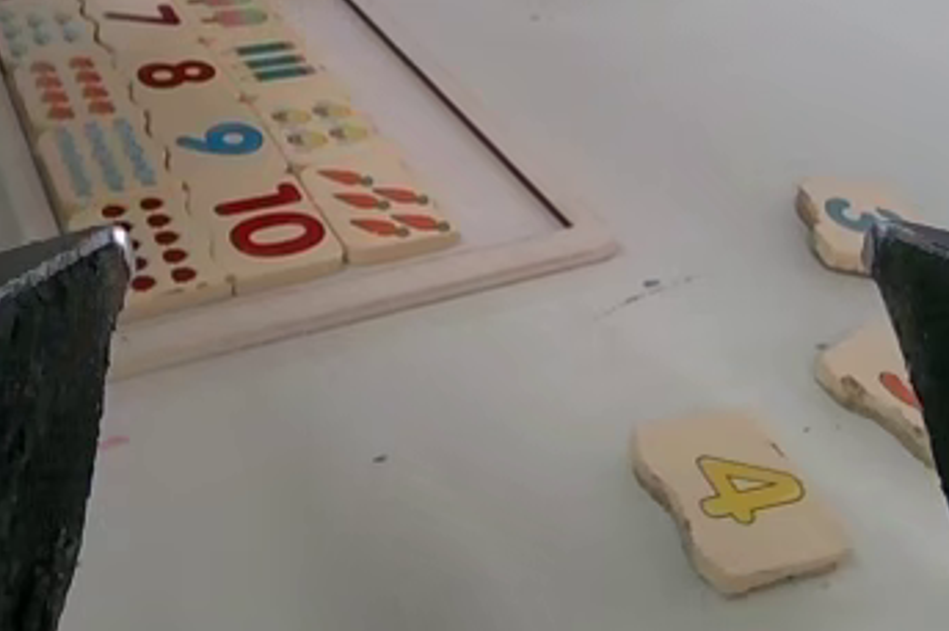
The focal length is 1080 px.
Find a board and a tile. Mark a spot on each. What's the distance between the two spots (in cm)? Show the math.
Board: pixel (354, 117), depth ≈ 28.8 cm
Tile: pixel (746, 513), depth ≈ 18.8 cm
Gap in the image plane ≈ 10.5 cm
Depth gap = 28.8 - 18.8 = 10.0 cm
Total distance = √(gap in the image plane² + depth gap²) = √(10.5² + 10.0²) = 14.5 cm
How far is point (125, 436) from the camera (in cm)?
19.4
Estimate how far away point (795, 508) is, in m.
0.19
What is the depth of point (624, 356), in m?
0.23
